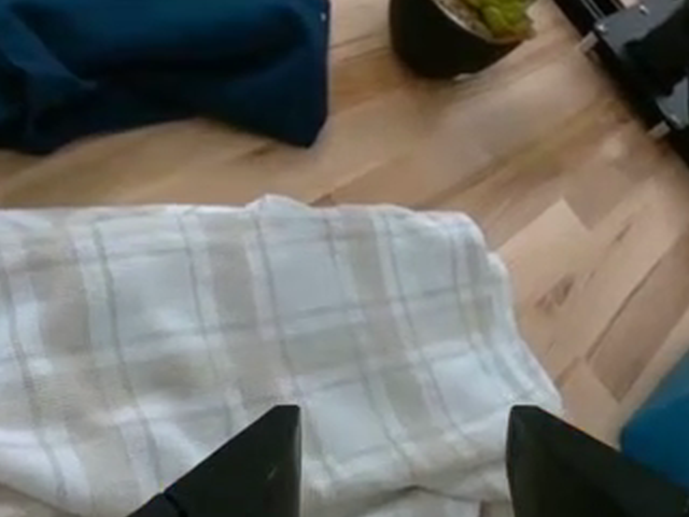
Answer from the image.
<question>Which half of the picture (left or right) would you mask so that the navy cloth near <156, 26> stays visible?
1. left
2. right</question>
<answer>2</answer>
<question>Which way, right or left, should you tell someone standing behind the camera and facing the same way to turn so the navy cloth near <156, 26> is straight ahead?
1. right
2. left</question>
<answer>2</answer>
